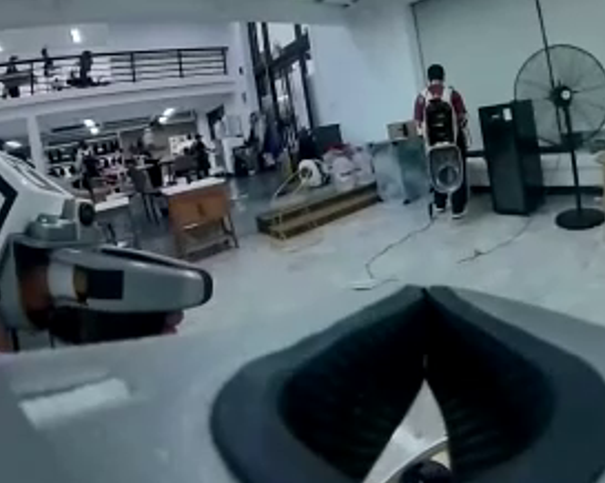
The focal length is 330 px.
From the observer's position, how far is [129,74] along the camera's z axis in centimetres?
665.1

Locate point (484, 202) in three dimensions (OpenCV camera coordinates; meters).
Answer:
(1.916, -0.330, 3.242)

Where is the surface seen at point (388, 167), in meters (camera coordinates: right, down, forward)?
(1.071, -0.917, 4.120)

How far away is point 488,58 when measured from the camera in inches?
115.86

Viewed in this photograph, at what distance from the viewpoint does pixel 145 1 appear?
10.562 feet

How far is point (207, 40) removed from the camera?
6541 millimetres

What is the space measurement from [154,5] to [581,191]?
511.7cm

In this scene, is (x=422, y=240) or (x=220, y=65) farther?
(x=220, y=65)

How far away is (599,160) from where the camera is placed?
1.955m

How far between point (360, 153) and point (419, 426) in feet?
13.505

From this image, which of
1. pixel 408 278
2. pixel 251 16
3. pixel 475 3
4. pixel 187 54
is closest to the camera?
pixel 408 278

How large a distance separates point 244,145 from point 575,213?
23.355 ft

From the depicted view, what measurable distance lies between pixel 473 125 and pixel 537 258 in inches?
90.62

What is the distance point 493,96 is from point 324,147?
2659mm

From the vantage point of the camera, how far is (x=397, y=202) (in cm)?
416.5

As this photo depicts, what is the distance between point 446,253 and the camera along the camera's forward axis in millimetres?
2487

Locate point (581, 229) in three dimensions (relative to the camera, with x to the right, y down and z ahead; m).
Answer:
(2.043, 0.059, 1.979)

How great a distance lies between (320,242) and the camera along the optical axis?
354.0cm

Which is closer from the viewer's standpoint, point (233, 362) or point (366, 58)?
point (233, 362)

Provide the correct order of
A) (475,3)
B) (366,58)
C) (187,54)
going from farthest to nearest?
(187,54)
(366,58)
(475,3)

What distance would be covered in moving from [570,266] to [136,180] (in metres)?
5.019

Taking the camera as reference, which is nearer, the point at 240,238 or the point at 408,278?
the point at 408,278

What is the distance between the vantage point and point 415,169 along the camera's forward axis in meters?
4.035
